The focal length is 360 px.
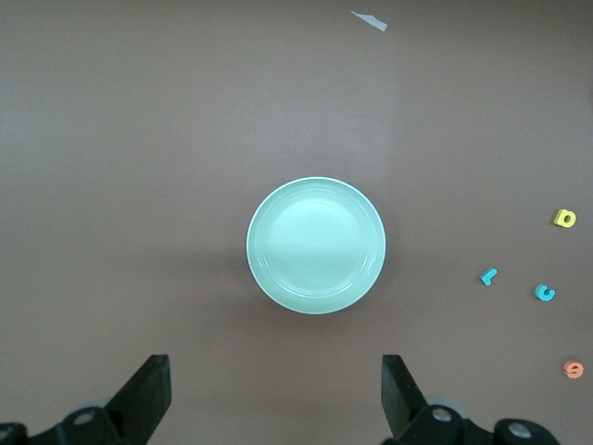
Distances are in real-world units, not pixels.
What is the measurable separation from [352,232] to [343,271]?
60mm

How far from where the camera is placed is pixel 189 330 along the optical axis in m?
0.553

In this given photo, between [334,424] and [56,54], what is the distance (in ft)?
2.264

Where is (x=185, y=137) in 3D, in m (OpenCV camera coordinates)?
(-0.164, -0.128, 0.517)

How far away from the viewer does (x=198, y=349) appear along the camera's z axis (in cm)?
55.6

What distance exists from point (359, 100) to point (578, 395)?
22.70 inches

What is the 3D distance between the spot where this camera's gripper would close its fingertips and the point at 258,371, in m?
0.433

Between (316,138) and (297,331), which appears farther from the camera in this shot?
(297,331)

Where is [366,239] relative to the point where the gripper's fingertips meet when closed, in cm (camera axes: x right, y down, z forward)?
(10.8, -4.3, 36.2)

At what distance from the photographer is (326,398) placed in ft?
1.859

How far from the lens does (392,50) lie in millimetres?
503

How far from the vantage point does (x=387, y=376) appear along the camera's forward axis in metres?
0.140

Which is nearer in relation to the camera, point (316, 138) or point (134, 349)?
point (316, 138)

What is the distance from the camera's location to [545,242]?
1.761 ft

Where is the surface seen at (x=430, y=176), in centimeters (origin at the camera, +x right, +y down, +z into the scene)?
(19.2, -7.3, 52.5)

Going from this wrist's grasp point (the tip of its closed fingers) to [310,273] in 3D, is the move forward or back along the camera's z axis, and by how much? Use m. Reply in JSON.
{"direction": "forward", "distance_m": 0.371}

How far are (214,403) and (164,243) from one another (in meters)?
0.267

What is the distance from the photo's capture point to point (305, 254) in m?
0.532

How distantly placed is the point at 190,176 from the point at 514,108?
0.479 metres

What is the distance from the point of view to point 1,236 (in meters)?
0.533

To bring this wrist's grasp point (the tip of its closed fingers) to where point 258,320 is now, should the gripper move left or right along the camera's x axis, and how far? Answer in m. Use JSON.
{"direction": "left", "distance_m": 0.053}

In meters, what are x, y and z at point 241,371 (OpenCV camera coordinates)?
(-0.091, 0.227, 0.561)

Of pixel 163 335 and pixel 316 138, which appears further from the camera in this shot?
pixel 163 335

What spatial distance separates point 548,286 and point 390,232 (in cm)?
26.0

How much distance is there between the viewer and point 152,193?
1.727 ft
